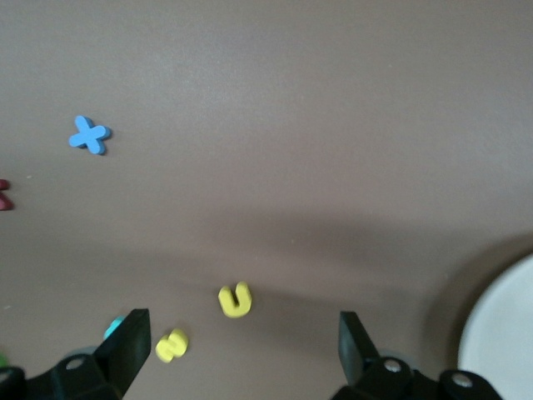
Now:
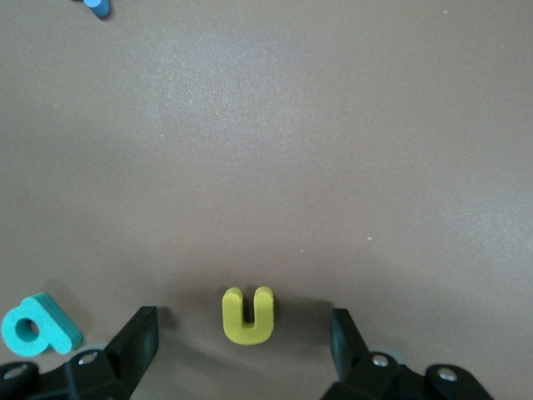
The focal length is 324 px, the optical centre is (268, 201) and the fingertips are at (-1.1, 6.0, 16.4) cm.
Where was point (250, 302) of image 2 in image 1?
[236, 291]
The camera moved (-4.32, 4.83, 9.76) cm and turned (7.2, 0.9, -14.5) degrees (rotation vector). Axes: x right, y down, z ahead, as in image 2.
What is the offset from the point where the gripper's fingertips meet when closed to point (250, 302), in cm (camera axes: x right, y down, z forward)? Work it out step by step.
Match in image 1: (236, 291)
Lens distortion: small
With the camera's turn undone = (236, 291) rotated by (-7.2, -0.9, 14.5) degrees = (202, 324)
Disparity in x = 202 − 250 = -48 px
Pixels from centre = 202 − 268 = -66 px
Depth = (focal length × move right − pixels from centre × move ahead) / disparity = (324 × (-4.32) − (-66) × 9.76) / (-48) = (-1399.68 − (-644.16)) / (-48) = -755.52 / (-48) = 15.7 cm
Right of the camera = (x − centre x) × depth / focal length = (250 − 268) × 15.7 / 324 = -0.9 cm
Down from the camera = (y − centre y) × depth / focal length = (302 − 201) × 15.7 / 324 = 4.9 cm
Offset = (right, down, depth) − fingertips = (-0.9, 4.9, 15.7) − (-1.1, 6.0, 16.4) = (0.2, -1.1, -0.7) cm
Is that point where the fingertips would close? maybe
